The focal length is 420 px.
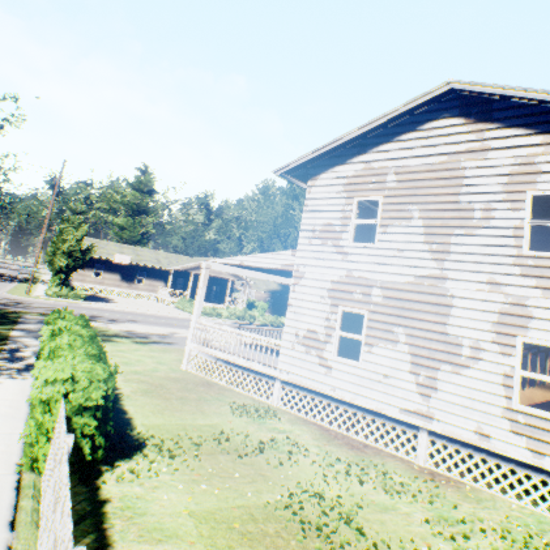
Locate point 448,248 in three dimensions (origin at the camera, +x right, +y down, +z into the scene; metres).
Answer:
(4.69, -0.74, 10.99)

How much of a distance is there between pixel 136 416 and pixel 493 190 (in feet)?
35.3

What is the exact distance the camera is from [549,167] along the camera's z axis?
953cm

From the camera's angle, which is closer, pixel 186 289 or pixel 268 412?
pixel 268 412

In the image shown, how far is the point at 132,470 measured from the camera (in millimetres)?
8179

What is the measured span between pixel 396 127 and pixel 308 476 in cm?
986

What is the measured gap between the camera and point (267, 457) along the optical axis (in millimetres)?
9723

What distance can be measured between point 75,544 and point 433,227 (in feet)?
32.7

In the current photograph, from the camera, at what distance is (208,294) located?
5849 cm

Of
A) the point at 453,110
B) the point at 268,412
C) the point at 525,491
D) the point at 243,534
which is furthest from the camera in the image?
the point at 268,412

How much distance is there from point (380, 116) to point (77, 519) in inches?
461

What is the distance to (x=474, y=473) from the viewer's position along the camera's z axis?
10.1m

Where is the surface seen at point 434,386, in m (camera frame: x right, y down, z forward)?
(4.08, 2.75, 10.87)

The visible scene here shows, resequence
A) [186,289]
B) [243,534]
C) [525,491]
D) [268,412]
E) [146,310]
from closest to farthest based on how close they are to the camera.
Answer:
[243,534]
[525,491]
[268,412]
[146,310]
[186,289]

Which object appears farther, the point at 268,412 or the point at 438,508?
the point at 268,412

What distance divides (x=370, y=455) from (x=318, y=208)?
7541 millimetres

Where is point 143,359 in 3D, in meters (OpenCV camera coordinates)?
(-5.41, 3.38, 18.28)

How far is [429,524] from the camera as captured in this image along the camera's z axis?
796cm

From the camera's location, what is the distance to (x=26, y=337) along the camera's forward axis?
1851cm

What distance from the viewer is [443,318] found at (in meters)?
10.9

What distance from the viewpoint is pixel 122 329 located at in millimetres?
25892

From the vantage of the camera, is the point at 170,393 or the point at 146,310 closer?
the point at 170,393

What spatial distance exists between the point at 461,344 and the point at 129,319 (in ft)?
85.9
